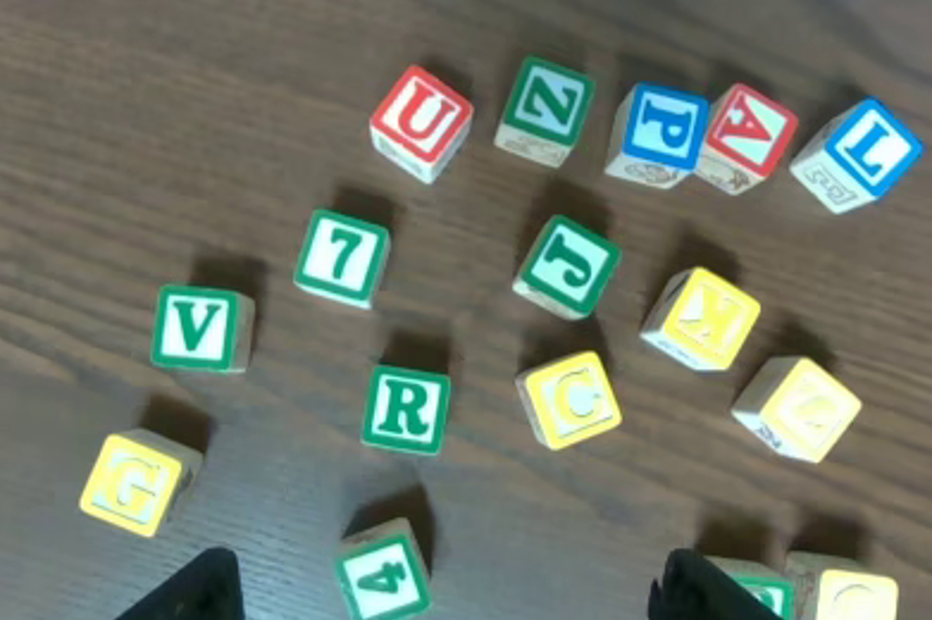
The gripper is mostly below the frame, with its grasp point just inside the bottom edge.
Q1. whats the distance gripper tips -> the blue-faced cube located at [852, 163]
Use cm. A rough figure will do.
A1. Close to 28 centimeters.

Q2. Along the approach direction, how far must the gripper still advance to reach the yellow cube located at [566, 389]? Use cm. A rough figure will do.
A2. About 18 centimeters.

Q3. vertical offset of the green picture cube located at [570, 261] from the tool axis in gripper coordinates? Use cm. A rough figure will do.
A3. Go 4 centimeters down.

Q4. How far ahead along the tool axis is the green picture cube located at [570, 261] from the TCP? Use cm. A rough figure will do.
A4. 20 centimeters ahead.

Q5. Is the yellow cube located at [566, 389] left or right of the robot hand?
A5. Easy: right.

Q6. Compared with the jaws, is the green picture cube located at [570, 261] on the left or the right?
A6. Right, as far as I can tell.

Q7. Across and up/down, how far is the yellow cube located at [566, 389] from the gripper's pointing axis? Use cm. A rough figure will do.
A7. Go 5 centimeters right and 8 centimeters down.

